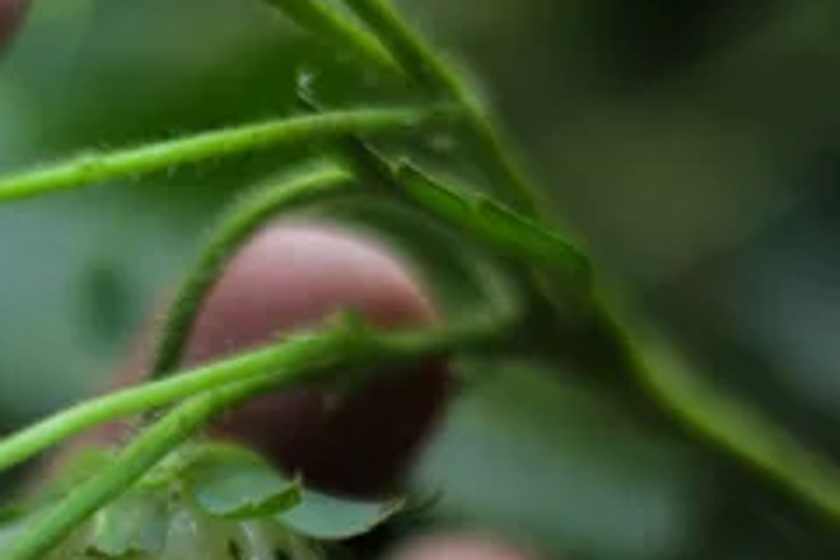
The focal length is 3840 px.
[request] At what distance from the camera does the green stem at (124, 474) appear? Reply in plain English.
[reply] The green stem at (124, 474) has a depth from the camera of 22.9 cm.
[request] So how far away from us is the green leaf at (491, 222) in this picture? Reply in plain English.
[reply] The distance between the lens and the green leaf at (491, 222) is 23.6 cm.
